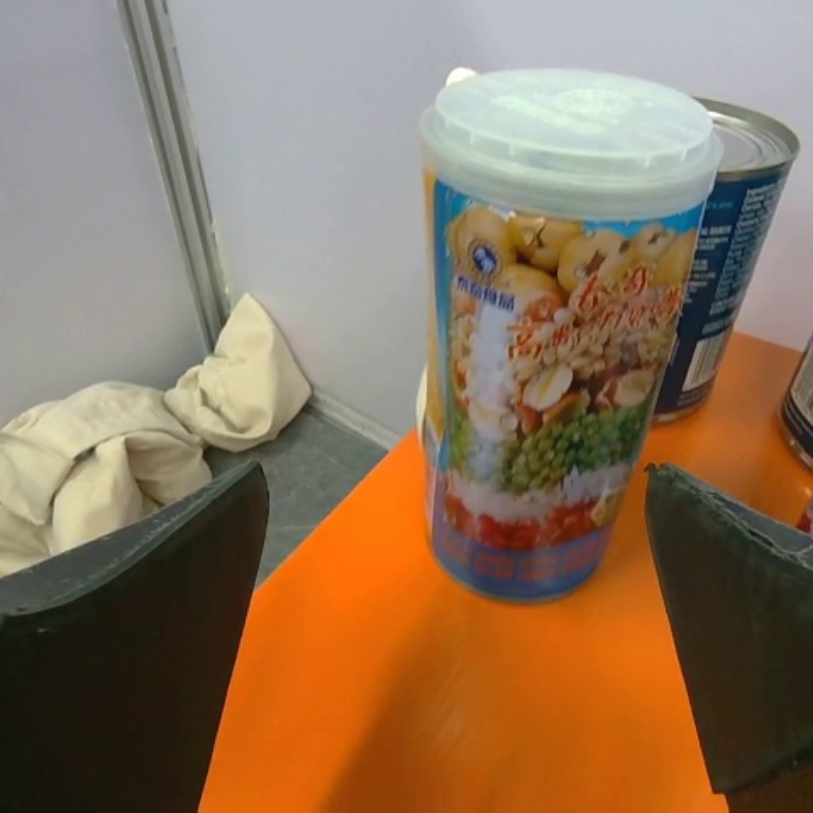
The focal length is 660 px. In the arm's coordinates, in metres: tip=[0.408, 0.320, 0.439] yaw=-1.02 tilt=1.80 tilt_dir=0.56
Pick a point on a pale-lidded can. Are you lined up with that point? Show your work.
Pale-lidded can: pixel (569, 178)
Spot straight below the gripper: (446, 665)
Gap right in the image ≈ 0.020 m
Gap up in the image ≈ 0.016 m
Image right, in the arm's axes = (cos(yaw), sin(yaw)) = (cos(-1.02), sin(-1.02)) = (0.523, -0.852)
Image up, in the arm's axes = (-sin(yaw), cos(yaw)) = (0.852, 0.523)
Move = gap right × image right + gap up × image up = 0.020 × (0.523, -0.852) + 0.016 × (0.852, 0.523) = (0.024, -0.009) m
New position = tip + move = (0.408, 0.320) + (0.024, -0.009) = (0.432, 0.311) m
Length of the move = √(0.024² + (-0.009)²) = 0.026 m
Lined up (within 0.02 m)? 0.026 ≥ 0.02, so no
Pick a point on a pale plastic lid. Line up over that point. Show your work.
Pale plastic lid: pixel (588, 144)
Spot straight below the gripper: (446, 665)
Gap right in the image ≈ 0.024 m
Gap up in the image ≈ 0.022 m
Image right, in the arm's axes = (cos(yaw), sin(yaw)) = (cos(-1.02), sin(-1.02)) = (0.523, -0.852)
Image up, in the arm's axes = (-sin(yaw), cos(yaw)) = (0.852, 0.523)
Move = gap right × image right + gap up × image up = 0.024 × (0.523, -0.852) + 0.022 × (0.852, 0.523) = (0.031, -0.009) m
New position = tip + move = (0.408, 0.320) + (0.031, -0.009) = (0.439, 0.311) m
Length of the move = √(0.031² + (-0.009)²) = 0.032 m
Lined up already (within 0.02 m)? 0.032 ≥ 0.02, so no
